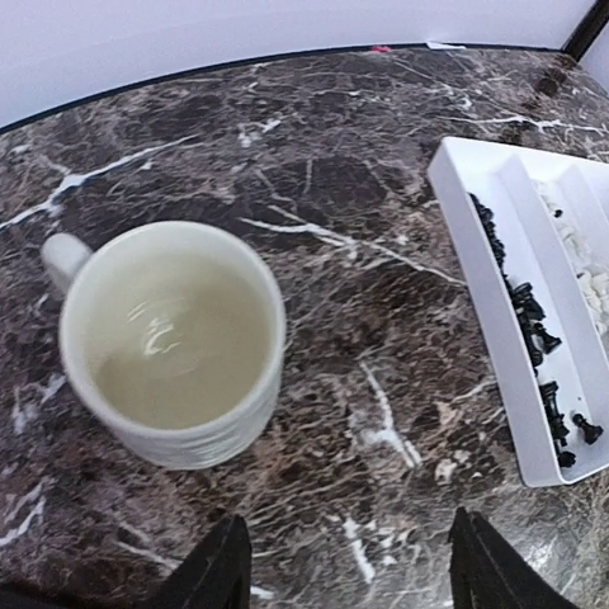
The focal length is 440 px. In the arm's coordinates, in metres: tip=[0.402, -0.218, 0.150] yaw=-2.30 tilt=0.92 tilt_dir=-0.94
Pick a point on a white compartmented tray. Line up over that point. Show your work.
White compartmented tray: at (586, 202)
Going straight down, the gripper lands at: (281, 524)
Offset right in the image ≈ 0.257 m
Offset up in the image ≈ 0.247 m
Image right, in the arm's axes = (cos(yaw), sin(yaw)) = (cos(-2.30), sin(-2.30)) = (-0.666, -0.746)
Image up, in the arm's axes = (-sin(yaw), cos(yaw)) = (0.746, -0.666)
Move = offset right × image right + offset up × image up = 0.257 × (-0.666, -0.746) + 0.247 × (0.746, -0.666) = (0.013, -0.356) m
Target = tip + move = (0.402, -0.218) + (0.013, -0.356) = (0.415, -0.574) m
Length of the move = √(0.013² + (-0.356)²) = 0.356 m
Lined up to begin with (within 0.02 m)? 0.356 ≥ 0.02, so no
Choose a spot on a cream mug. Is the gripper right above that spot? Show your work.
Cream mug: at (171, 329)
Going straight down, the gripper lands at: (281, 524)
Offset right in the image ≈ -0.065 m
Offset up in the image ≈ 0.099 m
Image right, in the arm's axes = (cos(yaw), sin(yaw)) = (cos(-2.30), sin(-2.30)) = (-0.666, -0.746)
Image up, in the arm's axes = (-sin(yaw), cos(yaw)) = (0.746, -0.666)
Move = offset right × image right + offset up × image up = -0.065 × (-0.666, -0.746) + 0.099 × (0.746, -0.666) = (0.117, -0.017) m
Target = tip + move = (0.402, -0.218) + (0.117, -0.017) = (0.519, -0.235) m
Length of the move = √(0.117² + (-0.017)²) = 0.118 m
Lined up (within 0.02 m)? 0.118 ≥ 0.02, so no
